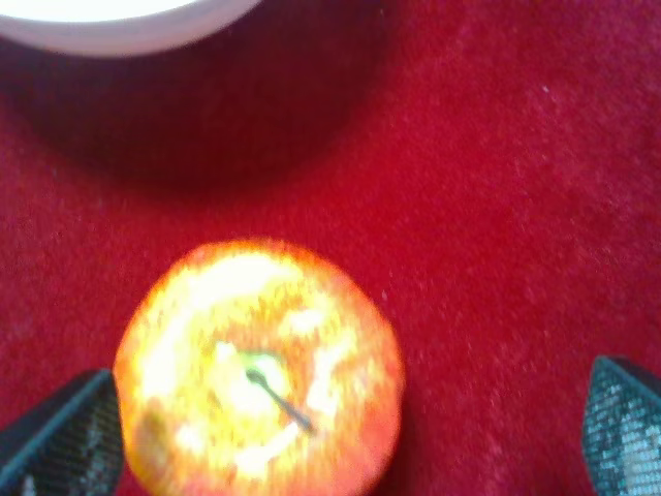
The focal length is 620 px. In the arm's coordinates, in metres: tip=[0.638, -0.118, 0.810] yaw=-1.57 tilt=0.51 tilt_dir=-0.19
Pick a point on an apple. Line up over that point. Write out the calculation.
Apple: at (259, 373)
Where the gripper would land: (340, 398)
Error right in the image ≈ -0.018 m
Error up in the image ≈ 0.005 m
Image right, in the arm's axes = (cos(yaw), sin(yaw)) = (cos(-1.57), sin(-1.57)) = (0.001, -1.000)
Image up, in the arm's axes = (-sin(yaw), cos(yaw)) = (1.000, 0.001)
Move = error right × image right + error up × image up = -0.018 × (0.001, -1.000) + 0.005 × (1.000, 0.001) = (0.005, 0.018) m
Goal = tip + move = (0.638, -0.118) + (0.005, 0.018) = (0.643, -0.100) m
Length of the move = √(0.005² + 0.018²) = 0.019 m
Lined up to begin with (within 0.02 m)? 0.019 < 0.02, so yes
